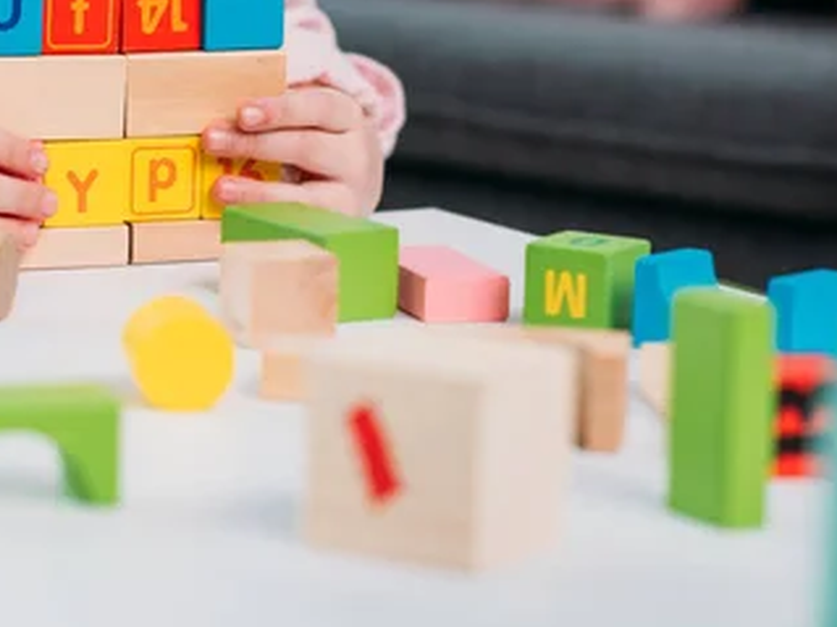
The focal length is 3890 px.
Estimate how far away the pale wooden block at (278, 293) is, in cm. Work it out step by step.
Endpoints: (219, 293), (337, 293)
Real span ≈ 3.4 cm
Apparent span = 337 − 219 = 118 px
Depth = focal length × real span ÷ apparent span = 3890 × 3.4 ÷ 118 = 112.1 cm
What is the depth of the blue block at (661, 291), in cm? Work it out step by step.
Endpoints: (665, 250), (665, 341)
Real span ≈ 2.6 cm
Apparent span = 341 − 250 = 91 px
Depth = focal length × real span ÷ apparent span = 3890 × 2.6 ÷ 91 = 111.1 cm
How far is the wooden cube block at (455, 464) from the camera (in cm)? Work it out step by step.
Endpoints: (306, 449), (571, 449)
Real span ≈ 6.3 cm
Apparent span = 571 − 306 = 265 px
Depth = focal length × real span ÷ apparent span = 3890 × 6.3 ÷ 265 = 92.5 cm
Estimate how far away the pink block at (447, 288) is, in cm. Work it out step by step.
Endpoints: (399, 284), (509, 284)
Real span ≈ 3.3 cm
Apparent span = 509 − 399 = 110 px
Depth = focal length × real span ÷ apparent span = 3890 × 3.3 ÷ 110 = 116.7 cm
